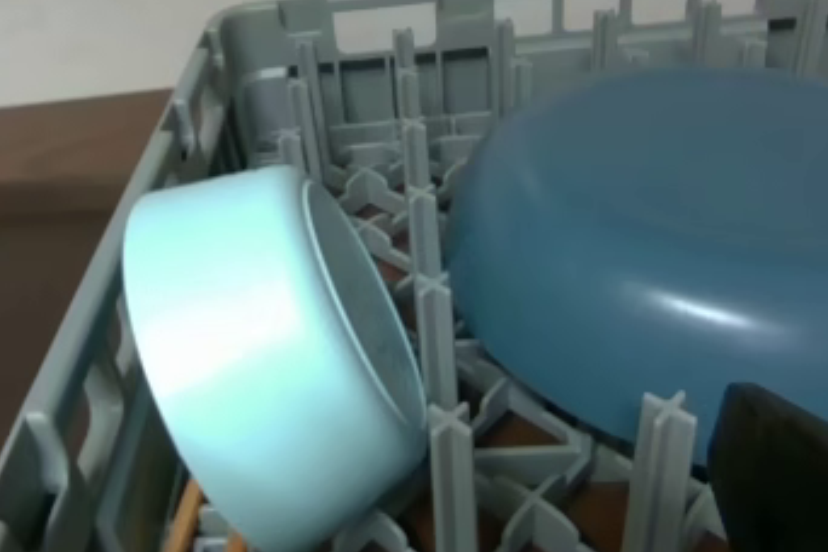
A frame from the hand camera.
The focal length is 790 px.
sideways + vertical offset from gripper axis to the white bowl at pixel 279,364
8 millimeters left / 50 millimeters down
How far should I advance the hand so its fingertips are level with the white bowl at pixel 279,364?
81 millimeters
